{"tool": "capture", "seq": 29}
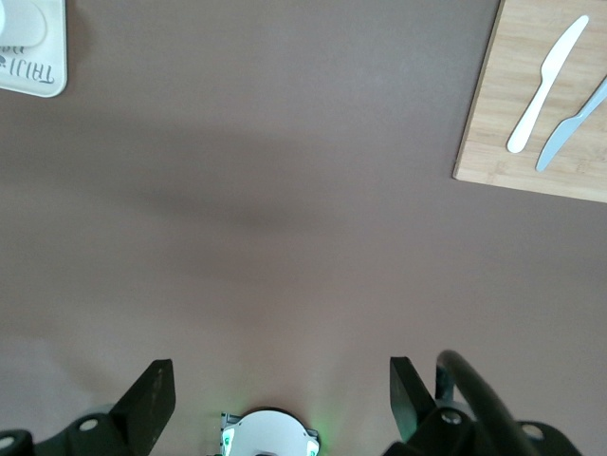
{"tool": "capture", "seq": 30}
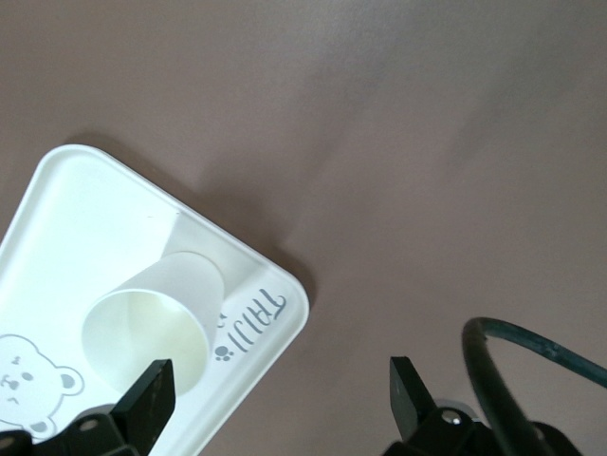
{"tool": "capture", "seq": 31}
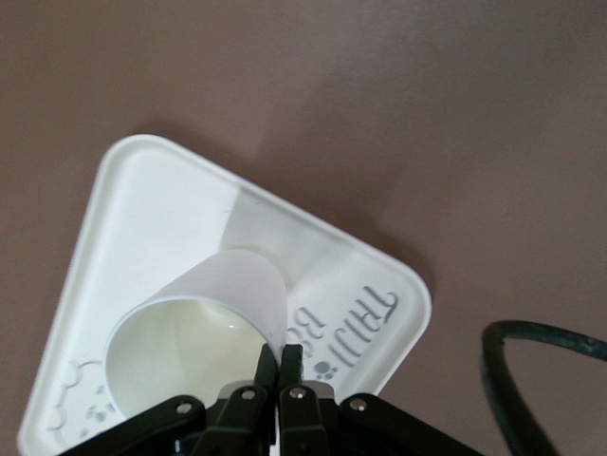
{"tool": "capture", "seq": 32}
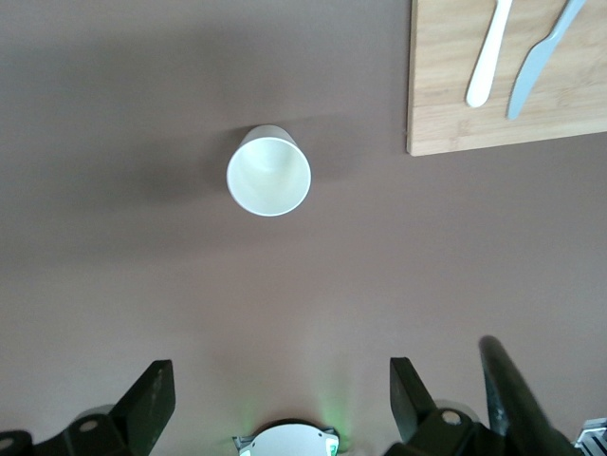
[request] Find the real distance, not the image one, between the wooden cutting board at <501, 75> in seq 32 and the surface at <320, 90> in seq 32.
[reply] I get 18.5 centimeters.
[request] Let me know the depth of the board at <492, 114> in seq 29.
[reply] That's 48.9 centimeters.
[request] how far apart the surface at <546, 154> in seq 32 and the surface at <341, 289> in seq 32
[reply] My estimate is 30.5 centimeters.
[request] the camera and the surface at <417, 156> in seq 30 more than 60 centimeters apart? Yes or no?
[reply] no
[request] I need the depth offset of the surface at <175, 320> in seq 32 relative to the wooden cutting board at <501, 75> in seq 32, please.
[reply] Around 14.0 centimeters deeper.
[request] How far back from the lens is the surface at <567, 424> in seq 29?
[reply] That's 66.6 centimeters.
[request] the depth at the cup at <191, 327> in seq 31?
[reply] Roughly 20.4 centimeters from the viewpoint.
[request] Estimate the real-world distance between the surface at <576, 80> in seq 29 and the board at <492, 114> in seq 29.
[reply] ~10.8 centimeters
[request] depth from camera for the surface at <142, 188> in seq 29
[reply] The surface at <142, 188> in seq 29 sits about 56.1 centimeters away.
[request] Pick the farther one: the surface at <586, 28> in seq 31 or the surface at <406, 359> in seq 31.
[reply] The surface at <406, 359> in seq 31 is further away.
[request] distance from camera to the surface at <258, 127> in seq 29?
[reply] Around 52.3 centimeters.
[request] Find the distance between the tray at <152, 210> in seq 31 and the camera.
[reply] About 23.5 centimeters from the camera.
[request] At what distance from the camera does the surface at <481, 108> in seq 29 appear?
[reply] Close to 48.8 centimeters.
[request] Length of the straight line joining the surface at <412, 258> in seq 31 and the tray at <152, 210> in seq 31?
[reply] Just about 16.7 centimeters.
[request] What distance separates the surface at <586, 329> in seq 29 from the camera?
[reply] About 60.1 centimeters from the camera.
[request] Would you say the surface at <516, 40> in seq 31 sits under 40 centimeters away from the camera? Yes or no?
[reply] yes
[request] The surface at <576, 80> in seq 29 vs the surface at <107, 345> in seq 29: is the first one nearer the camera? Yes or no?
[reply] yes
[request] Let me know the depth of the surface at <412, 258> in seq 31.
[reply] Close to 22.4 centimeters.
